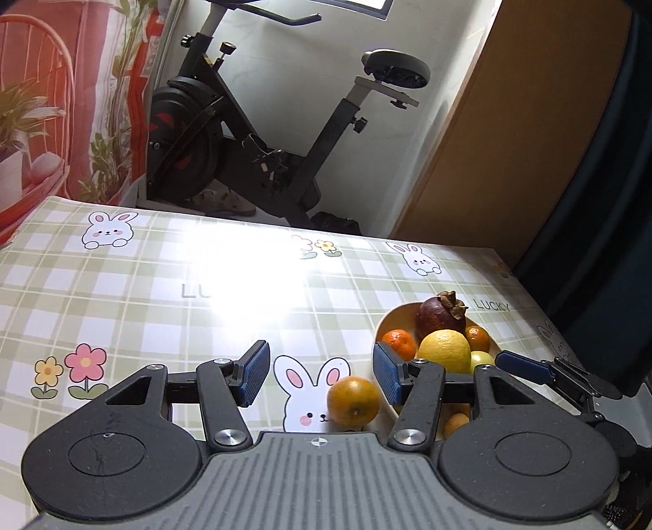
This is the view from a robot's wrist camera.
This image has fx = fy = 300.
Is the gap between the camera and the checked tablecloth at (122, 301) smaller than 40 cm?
yes
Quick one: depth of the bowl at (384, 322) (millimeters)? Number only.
307
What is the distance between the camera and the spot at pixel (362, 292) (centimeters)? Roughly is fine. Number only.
38
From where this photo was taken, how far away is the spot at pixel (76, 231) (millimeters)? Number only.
293
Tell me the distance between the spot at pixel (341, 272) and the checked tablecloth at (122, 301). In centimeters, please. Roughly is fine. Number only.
26
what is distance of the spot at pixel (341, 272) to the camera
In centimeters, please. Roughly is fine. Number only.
40
